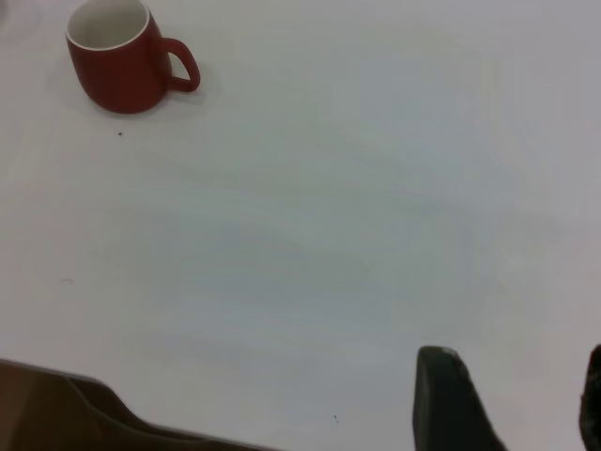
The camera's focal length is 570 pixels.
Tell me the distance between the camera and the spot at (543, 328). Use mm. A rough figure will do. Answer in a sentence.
Seen from the camera, the spot at (543, 328) lies at a depth of 474 millimeters.
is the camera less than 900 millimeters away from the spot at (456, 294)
Yes
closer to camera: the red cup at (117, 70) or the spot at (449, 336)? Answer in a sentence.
In the comparison between the red cup at (117, 70) and the spot at (449, 336), the closer to the camera is the spot at (449, 336).
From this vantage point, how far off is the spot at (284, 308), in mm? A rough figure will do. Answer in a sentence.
The camera sees the spot at (284, 308) at a depth of 489 millimeters.
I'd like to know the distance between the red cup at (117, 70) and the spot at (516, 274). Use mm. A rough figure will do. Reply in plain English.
Straight-line distance, the red cup at (117, 70) to the spot at (516, 274): 408 millimeters.
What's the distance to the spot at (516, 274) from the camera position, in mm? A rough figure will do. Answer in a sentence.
Seen from the camera, the spot at (516, 274) lies at a depth of 498 millimeters.
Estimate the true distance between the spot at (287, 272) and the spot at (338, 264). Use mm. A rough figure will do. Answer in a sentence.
The distance separating the spot at (287, 272) and the spot at (338, 264) is roughly 46 millimeters.
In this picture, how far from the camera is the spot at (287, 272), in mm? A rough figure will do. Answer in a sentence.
From where the picture was taken, the spot at (287, 272) is about 505 millimeters away.
